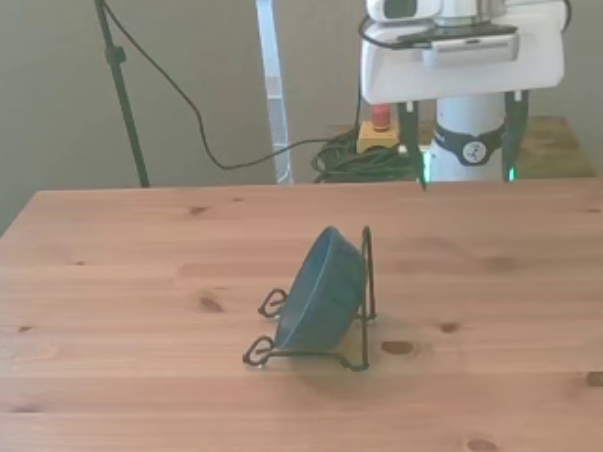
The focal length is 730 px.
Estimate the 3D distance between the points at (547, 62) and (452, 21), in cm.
10.4
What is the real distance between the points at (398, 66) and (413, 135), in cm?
7.3
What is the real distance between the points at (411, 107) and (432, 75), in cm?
3.8
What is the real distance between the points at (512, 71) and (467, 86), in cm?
4.5
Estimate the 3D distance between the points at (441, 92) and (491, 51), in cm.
6.0
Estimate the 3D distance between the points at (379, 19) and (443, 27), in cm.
6.1
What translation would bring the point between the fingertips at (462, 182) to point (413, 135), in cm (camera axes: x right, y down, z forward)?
-5.3, -4.4, -3.5
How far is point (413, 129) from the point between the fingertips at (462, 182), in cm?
8.2
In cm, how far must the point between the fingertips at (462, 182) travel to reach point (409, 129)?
8.4
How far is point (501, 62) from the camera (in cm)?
69.8
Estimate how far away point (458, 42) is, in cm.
69.1
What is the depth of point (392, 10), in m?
0.660
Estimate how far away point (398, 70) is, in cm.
69.7
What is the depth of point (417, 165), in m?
0.746
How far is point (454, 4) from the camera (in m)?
0.650
